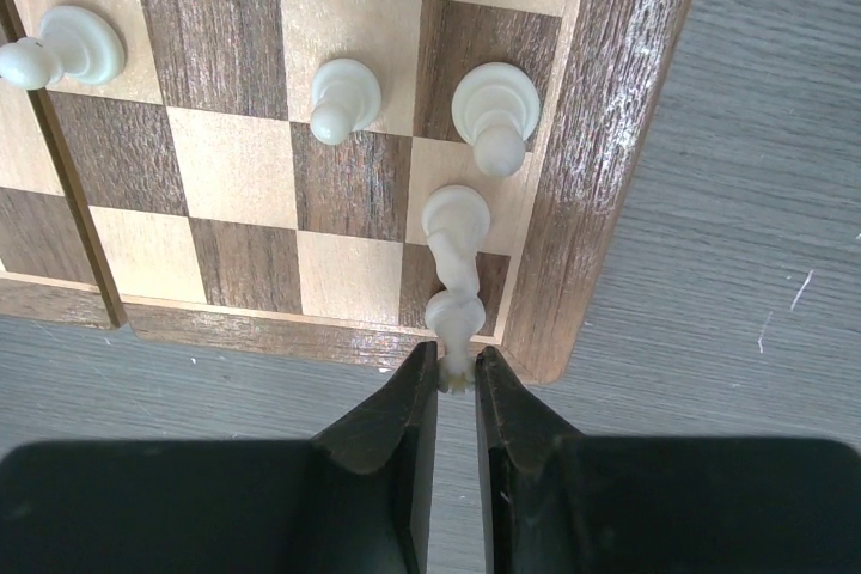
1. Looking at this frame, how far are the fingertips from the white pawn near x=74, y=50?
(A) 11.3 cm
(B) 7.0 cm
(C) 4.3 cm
A
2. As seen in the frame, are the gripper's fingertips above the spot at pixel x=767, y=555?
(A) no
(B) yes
B
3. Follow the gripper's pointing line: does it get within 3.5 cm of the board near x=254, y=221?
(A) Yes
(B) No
B
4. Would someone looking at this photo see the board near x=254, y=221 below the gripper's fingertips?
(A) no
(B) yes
A
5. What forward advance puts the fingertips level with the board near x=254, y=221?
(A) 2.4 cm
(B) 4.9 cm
A
